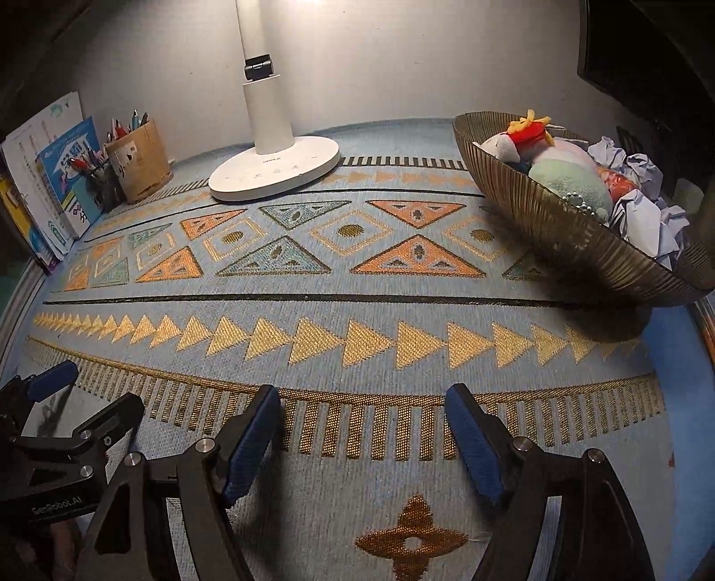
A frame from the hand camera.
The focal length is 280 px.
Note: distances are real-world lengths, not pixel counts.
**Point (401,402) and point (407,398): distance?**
Measured in 3D, the distance from point (401,402) to point (407,398) is 4 mm.

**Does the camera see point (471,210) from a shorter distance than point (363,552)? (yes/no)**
No

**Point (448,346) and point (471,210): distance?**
The straight-line distance between point (448,346) and point (471,210) is 137 mm.

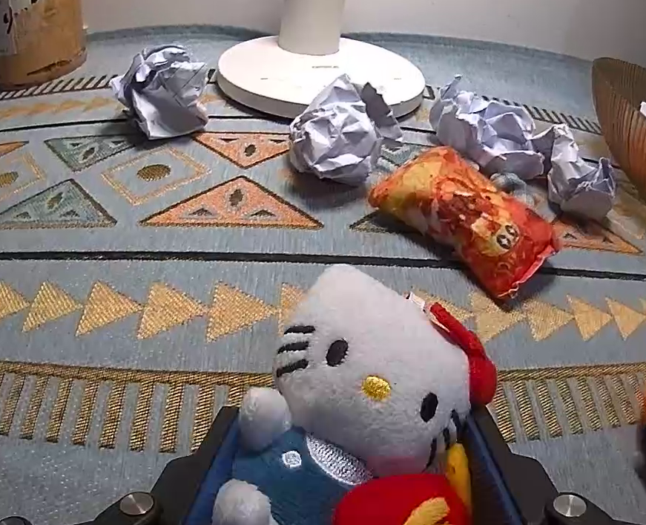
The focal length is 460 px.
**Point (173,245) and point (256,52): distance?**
Measured in 3D, the distance from point (173,245) to point (256,52) is 210 mm.

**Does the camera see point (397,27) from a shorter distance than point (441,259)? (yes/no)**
No

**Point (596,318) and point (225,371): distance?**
The straight-line distance between point (596,318) and point (225,371) is 169 mm.

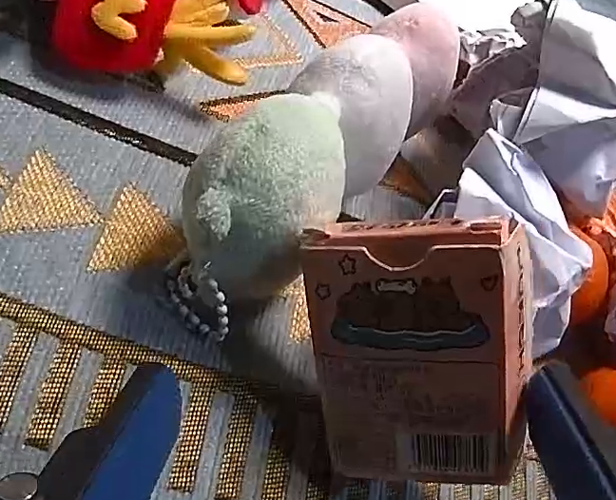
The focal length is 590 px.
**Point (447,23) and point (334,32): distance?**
Measured in 3D, the distance from point (447,23) to point (334,32) is 77 mm.

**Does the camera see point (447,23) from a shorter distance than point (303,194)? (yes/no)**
No

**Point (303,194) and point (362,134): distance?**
The straight-line distance between point (303,194) and point (362,134) is 27 mm.

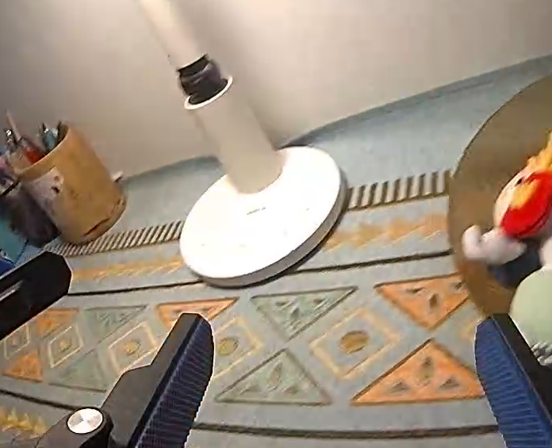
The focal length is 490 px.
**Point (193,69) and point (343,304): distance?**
Measured in 3D, the distance from point (193,69) to point (343,304) is 221 mm.

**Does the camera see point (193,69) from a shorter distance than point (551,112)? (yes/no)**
No

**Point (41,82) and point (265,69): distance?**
The straight-line distance between point (41,82) and point (265,69) is 290 mm.

